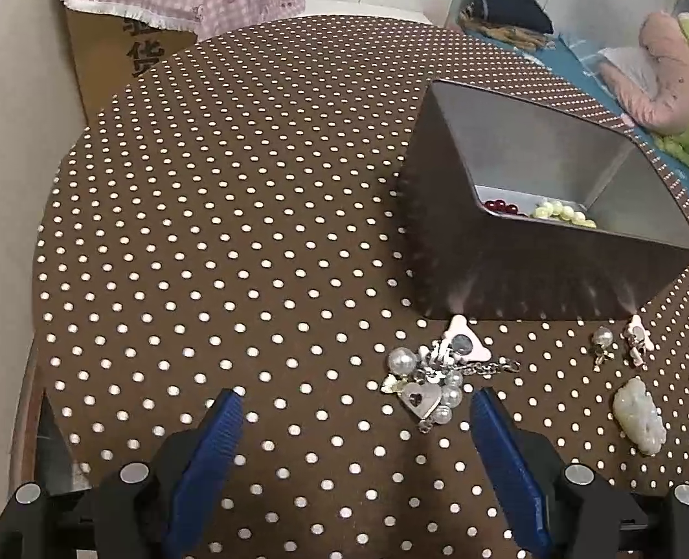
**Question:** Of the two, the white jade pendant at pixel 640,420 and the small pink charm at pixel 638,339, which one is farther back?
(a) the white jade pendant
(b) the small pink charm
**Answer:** (b)

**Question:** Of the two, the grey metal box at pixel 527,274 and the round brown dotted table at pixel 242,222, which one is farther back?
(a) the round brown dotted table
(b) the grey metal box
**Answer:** (a)

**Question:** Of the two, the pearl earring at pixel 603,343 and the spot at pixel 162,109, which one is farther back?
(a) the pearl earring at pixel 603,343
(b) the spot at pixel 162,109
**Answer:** (b)

